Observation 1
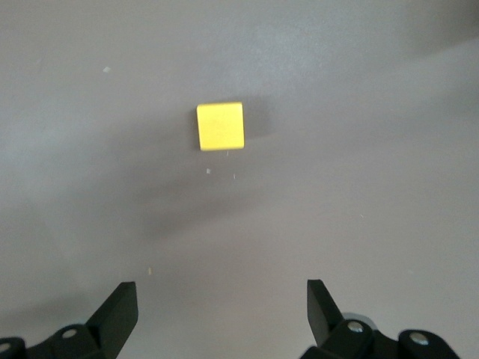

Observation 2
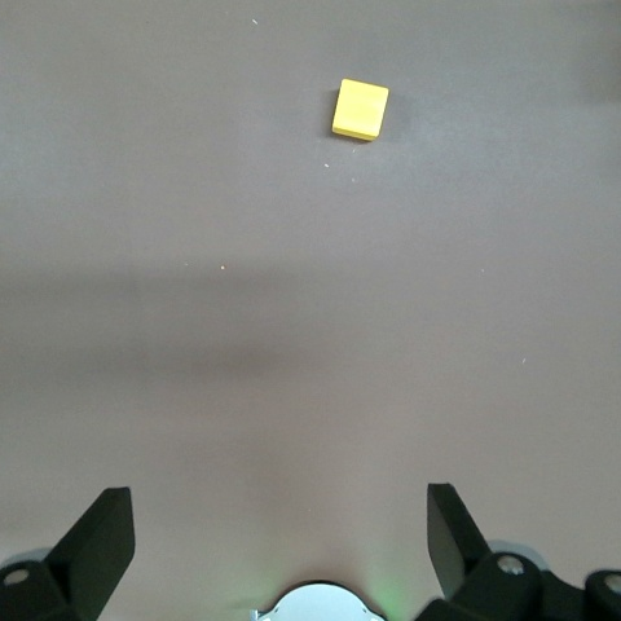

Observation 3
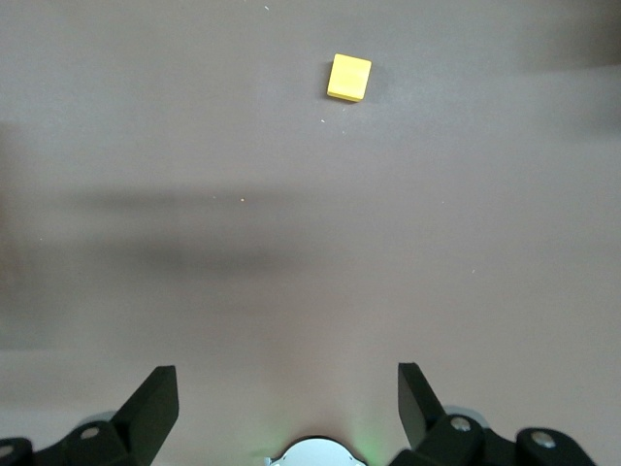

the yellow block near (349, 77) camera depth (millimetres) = 508
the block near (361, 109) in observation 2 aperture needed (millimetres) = 52
